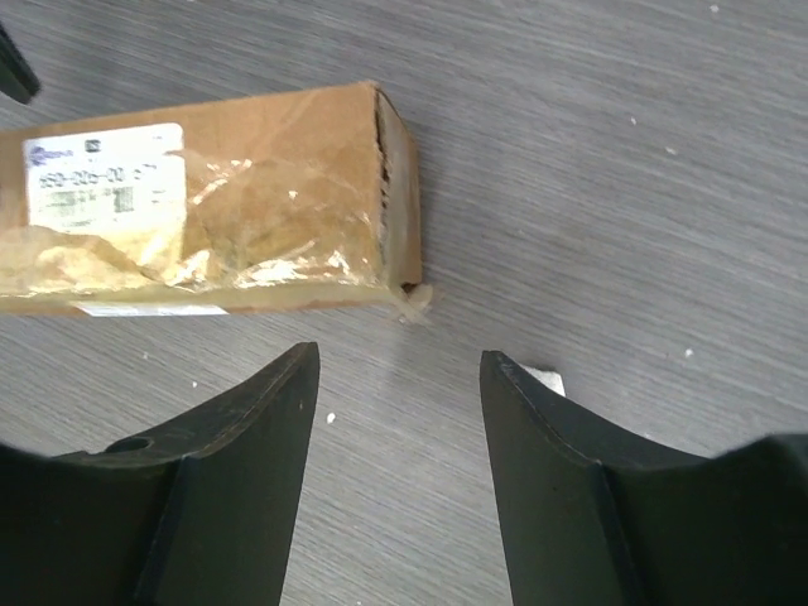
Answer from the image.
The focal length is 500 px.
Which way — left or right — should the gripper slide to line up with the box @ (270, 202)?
left
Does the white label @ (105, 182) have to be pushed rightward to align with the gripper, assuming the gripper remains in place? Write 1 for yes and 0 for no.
1
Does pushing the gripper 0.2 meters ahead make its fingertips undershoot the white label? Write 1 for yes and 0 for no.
0
